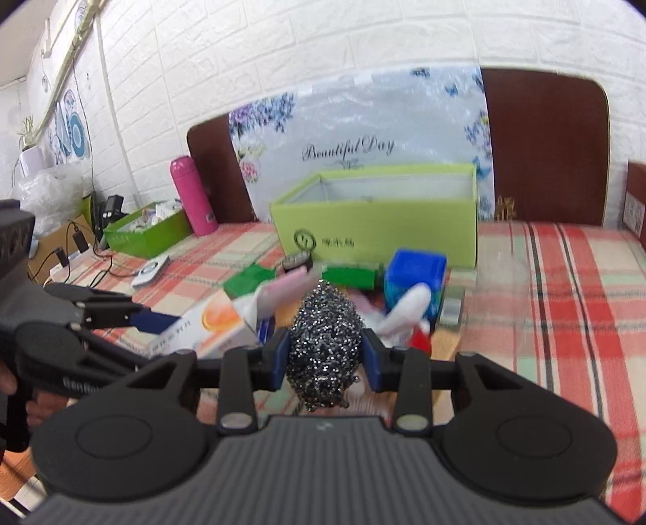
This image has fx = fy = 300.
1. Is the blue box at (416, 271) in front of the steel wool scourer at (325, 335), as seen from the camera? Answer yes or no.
no
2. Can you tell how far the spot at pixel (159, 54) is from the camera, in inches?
21.9 inches
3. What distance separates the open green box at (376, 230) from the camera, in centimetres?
36.3 centimetres
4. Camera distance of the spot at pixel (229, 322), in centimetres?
19.4 centimetres
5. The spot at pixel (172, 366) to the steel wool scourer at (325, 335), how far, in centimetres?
6.8 centimetres
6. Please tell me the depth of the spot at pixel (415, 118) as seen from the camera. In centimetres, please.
41.1 centimetres
